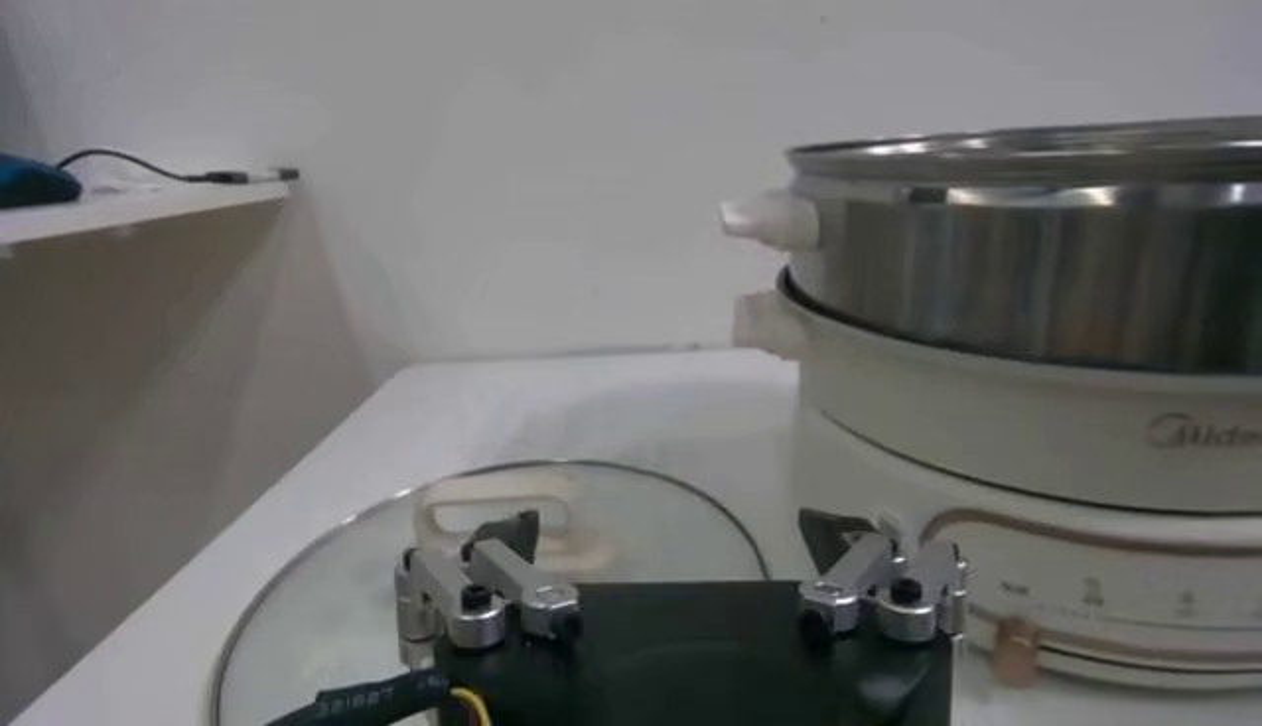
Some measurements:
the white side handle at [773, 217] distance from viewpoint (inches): 12.3
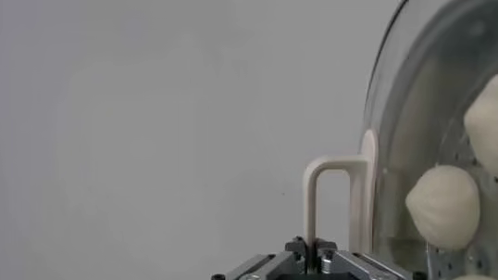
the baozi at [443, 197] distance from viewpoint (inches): 10.3
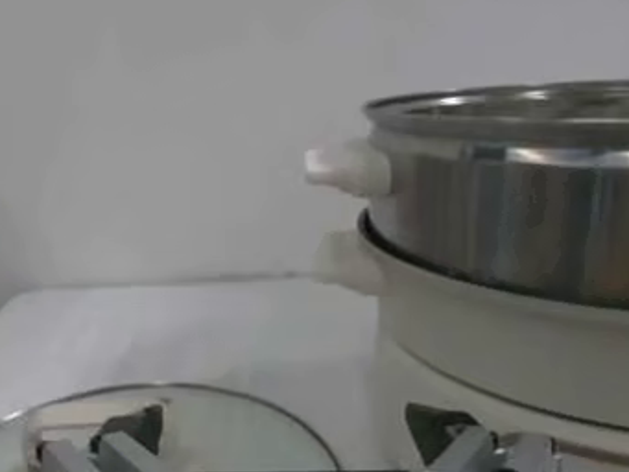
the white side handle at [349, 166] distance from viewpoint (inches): 12.7
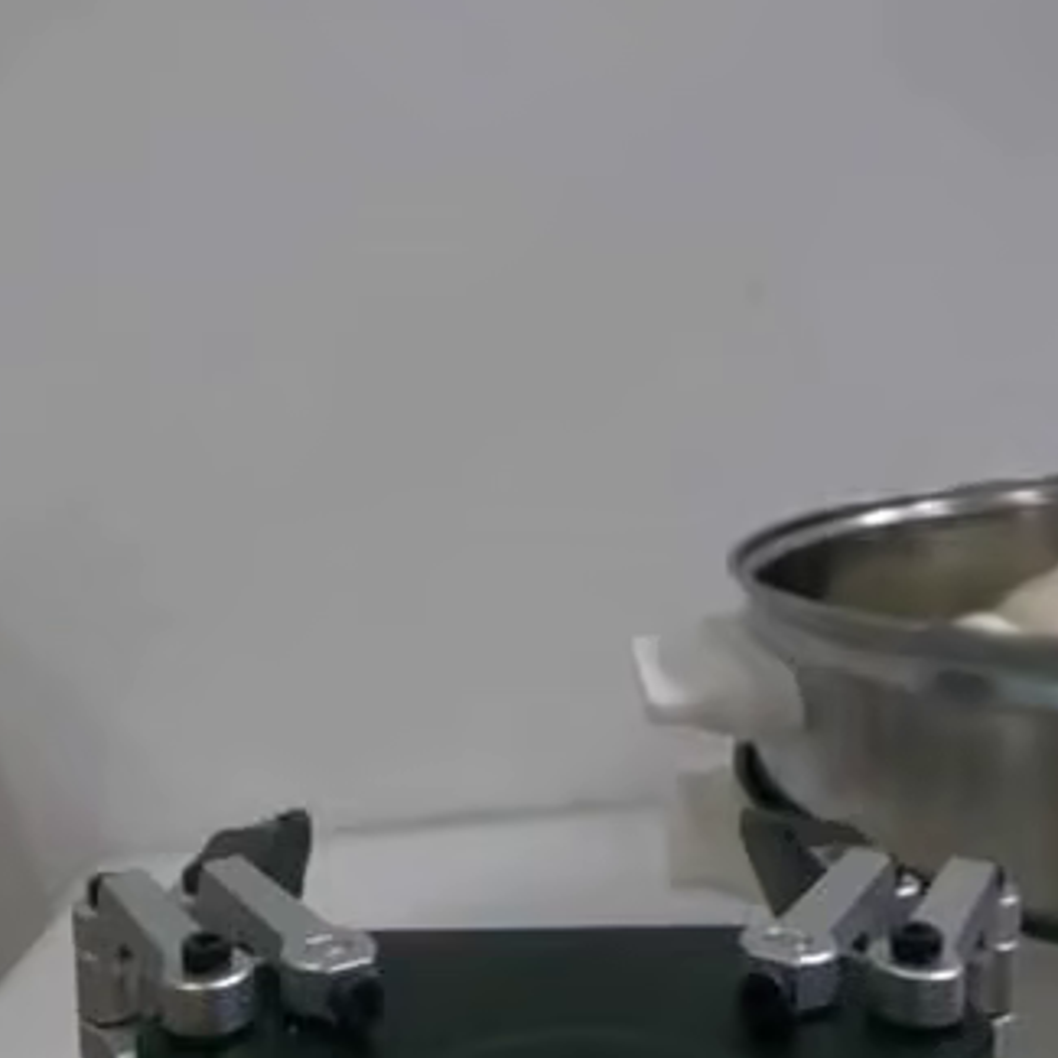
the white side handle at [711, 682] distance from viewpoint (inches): 12.7
